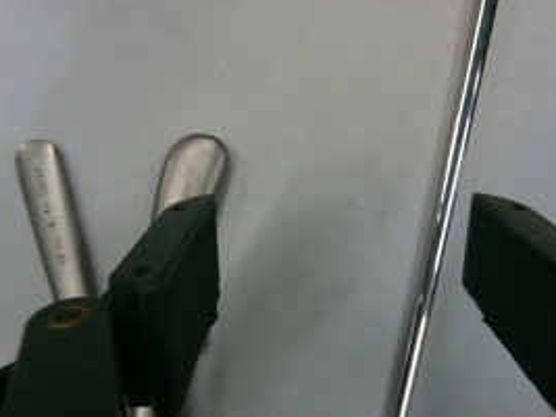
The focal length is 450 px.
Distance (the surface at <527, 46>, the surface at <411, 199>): 6.5 cm
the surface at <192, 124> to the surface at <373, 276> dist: 7.3 cm
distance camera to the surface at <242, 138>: 14.1 cm
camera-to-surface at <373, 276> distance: 13.8 cm
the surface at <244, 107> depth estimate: 14.2 cm
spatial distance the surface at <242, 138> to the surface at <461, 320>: 8.8 cm
